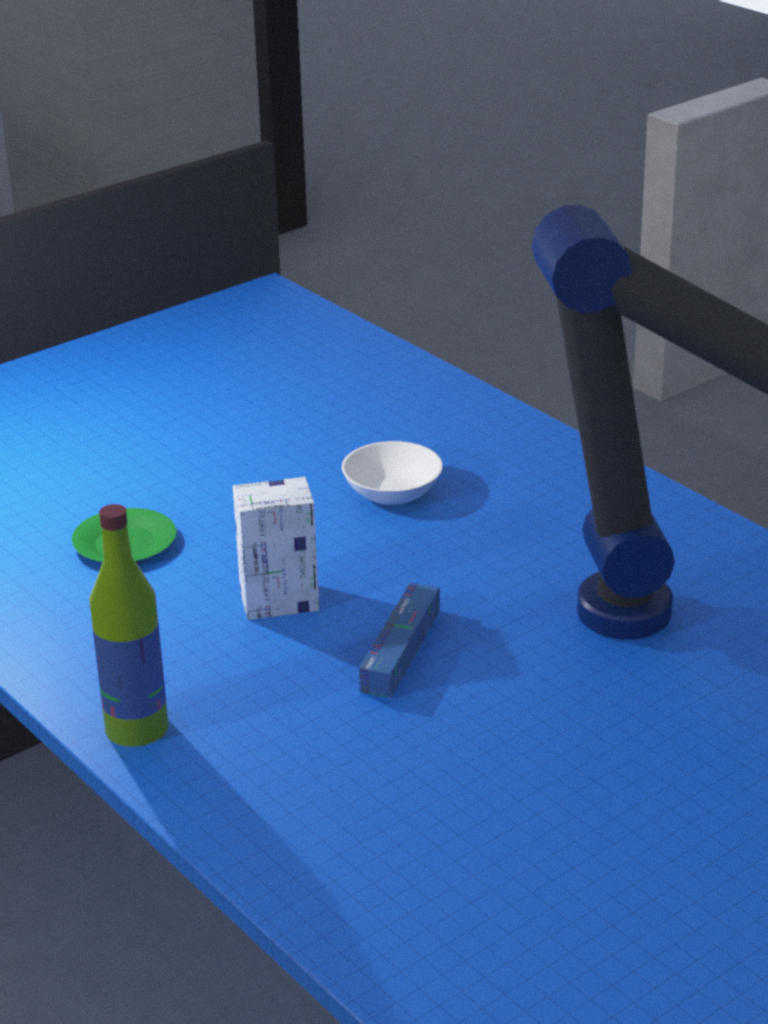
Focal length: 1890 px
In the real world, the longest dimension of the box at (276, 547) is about 0.17 m.
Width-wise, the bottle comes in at 0.08 m.
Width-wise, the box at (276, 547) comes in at 0.10 m.
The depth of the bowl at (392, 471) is 2.74 m.
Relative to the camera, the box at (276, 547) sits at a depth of 2.39 m.
